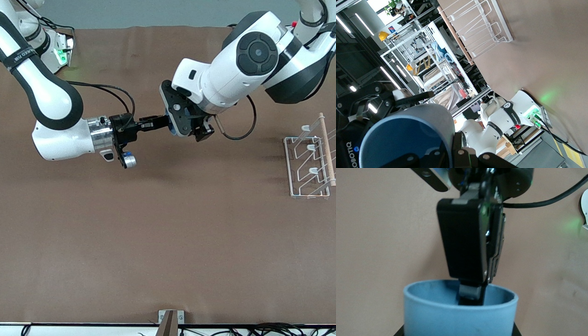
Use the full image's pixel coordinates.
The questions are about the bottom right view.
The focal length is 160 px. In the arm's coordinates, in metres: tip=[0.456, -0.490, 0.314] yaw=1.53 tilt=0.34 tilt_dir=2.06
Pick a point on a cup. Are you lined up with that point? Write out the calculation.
Cup: pixel (460, 328)
Spot straight below the gripper: (460, 330)
Offset right in the picture ≈ -0.017 m
Offset up in the picture ≈ 0.023 m
Picture right, in the arm's axes = (cos(yaw), sin(yaw)) = (cos(1.53), sin(1.53)) = (0.041, 0.999)
Picture up, in the arm's axes = (-sin(yaw), cos(yaw)) = (-0.999, 0.041)
Move = offset right × picture right + offset up × picture up = -0.017 × (0.041, 0.999) + 0.023 × (-0.999, 0.041) = (-0.024, -0.016) m
Goal = tip + move = (0.456, -0.490) + (-0.024, -0.016) = (0.432, -0.506) m
Distance to move = √((-0.024)² + (-0.016)²) = 0.029 m
Lined up (within 0.02 m)? 0.029 ≥ 0.02, so no
